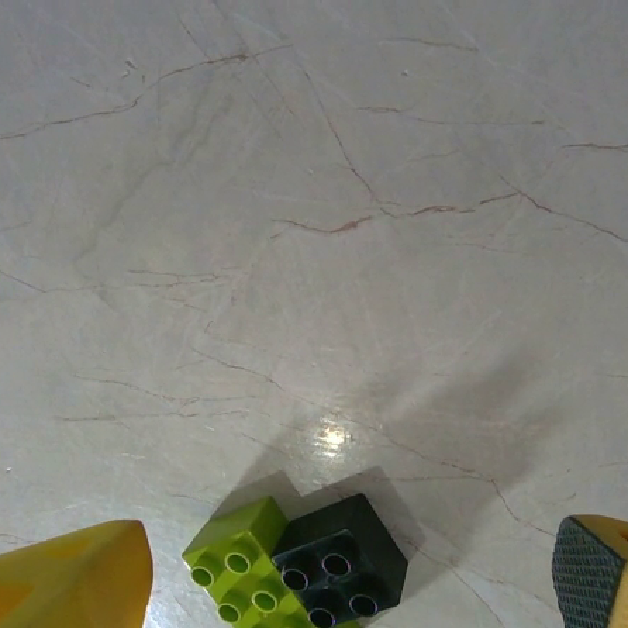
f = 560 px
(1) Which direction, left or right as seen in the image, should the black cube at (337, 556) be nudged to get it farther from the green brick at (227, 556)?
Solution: right
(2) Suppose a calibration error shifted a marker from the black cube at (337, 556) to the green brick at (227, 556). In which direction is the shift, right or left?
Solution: left
